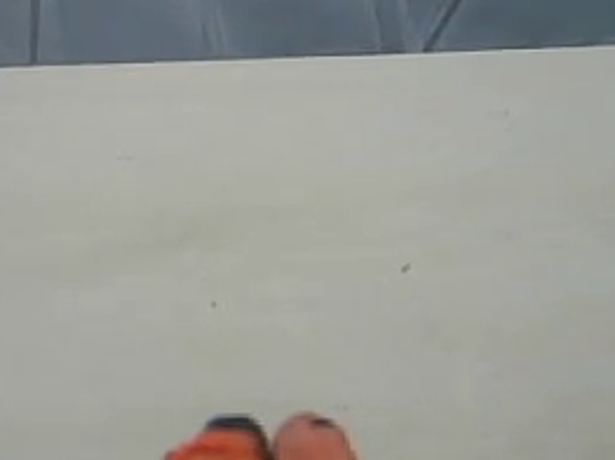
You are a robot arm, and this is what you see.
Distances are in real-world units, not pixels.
[INFO] dist point x=444, y=423 to point x=400, y=123: 24 cm
[INFO] point x=468, y=212 distance from point x=534, y=299: 7 cm
[INFO] point x=296, y=109 depth (from camera): 65 cm
[INFO] point x=534, y=299 camera distance: 48 cm
[INFO] depth of point x=400, y=123: 63 cm
[INFO] point x=266, y=130 vs point x=494, y=3 farther: point x=494, y=3
[INFO] further back: point x=444, y=423 or point x=468, y=212: point x=468, y=212
[INFO] point-to-point distance point x=494, y=3–point x=296, y=109: 25 cm
